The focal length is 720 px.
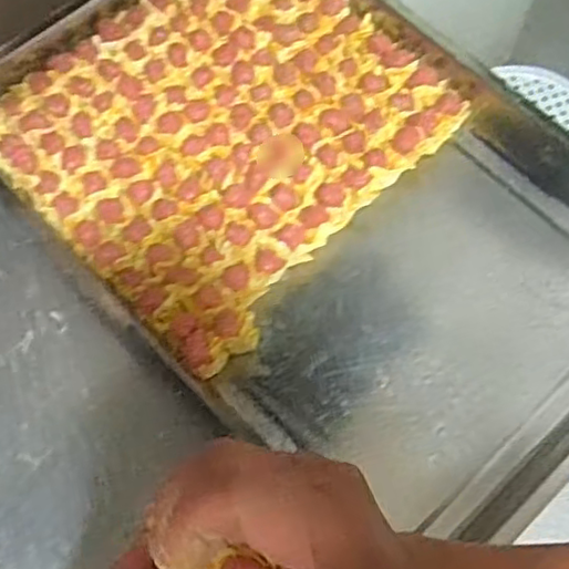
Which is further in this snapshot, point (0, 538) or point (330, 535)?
point (0, 538)

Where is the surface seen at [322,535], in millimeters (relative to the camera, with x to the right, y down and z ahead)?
(14, 93, 260)

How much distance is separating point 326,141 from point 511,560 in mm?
398

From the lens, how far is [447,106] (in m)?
0.647

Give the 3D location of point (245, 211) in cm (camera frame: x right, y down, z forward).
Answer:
(-3.3, -6.0, 60.8)

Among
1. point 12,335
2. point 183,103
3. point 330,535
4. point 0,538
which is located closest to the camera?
point 330,535

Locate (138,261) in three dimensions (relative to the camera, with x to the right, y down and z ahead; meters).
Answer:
(-0.118, -0.018, 0.587)

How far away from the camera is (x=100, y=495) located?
541mm

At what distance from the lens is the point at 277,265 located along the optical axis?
590 millimetres

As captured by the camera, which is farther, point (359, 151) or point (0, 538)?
point (359, 151)

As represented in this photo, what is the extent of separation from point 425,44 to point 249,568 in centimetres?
54.0

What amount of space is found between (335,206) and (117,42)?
0.262 m

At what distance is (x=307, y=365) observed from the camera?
0.581 meters

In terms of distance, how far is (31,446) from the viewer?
558 millimetres

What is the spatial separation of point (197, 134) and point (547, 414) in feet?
1.235

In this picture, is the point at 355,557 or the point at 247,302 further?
the point at 247,302

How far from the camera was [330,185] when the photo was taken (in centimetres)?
61.6

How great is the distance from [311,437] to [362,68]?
13.31 inches

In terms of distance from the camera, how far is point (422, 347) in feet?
1.943

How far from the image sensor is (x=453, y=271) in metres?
0.633

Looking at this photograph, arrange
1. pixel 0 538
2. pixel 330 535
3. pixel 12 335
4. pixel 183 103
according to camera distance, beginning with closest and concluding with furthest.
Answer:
pixel 330 535 → pixel 0 538 → pixel 12 335 → pixel 183 103

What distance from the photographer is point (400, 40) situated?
2.226 ft

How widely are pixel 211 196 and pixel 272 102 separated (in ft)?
0.350
